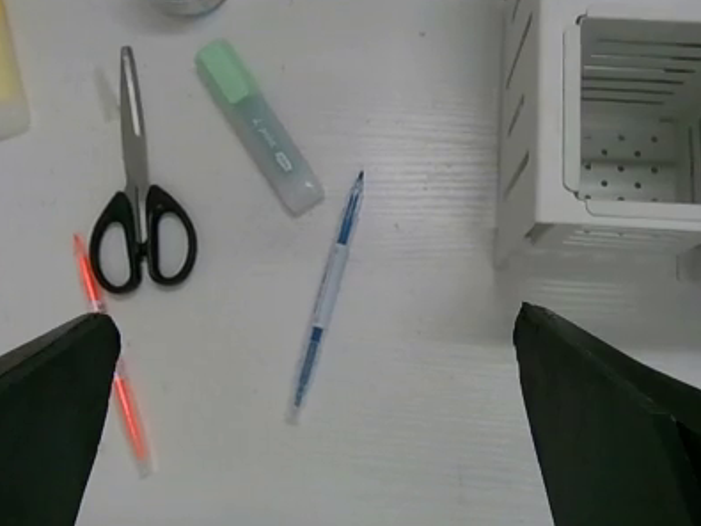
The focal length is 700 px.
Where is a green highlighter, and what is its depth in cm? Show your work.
Position in the image: (222, 70)
Endpoints: (206, 45), (310, 206)
Span in pixels = √((310 - 206)² + (206 - 45)²) = 192 px
Real span ≈ 11.6 cm
Depth = focal length × real span / span in pixels = 700 × 11.6 / 192 = 42.3 cm
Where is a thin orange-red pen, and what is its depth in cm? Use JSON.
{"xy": [135, 434], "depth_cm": 39.4}
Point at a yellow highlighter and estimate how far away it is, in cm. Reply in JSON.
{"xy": [6, 103], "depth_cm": 43.7}
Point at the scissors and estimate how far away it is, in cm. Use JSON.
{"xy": [135, 210], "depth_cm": 41.8}
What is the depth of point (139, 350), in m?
0.405
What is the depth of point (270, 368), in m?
0.395
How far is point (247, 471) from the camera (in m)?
0.385
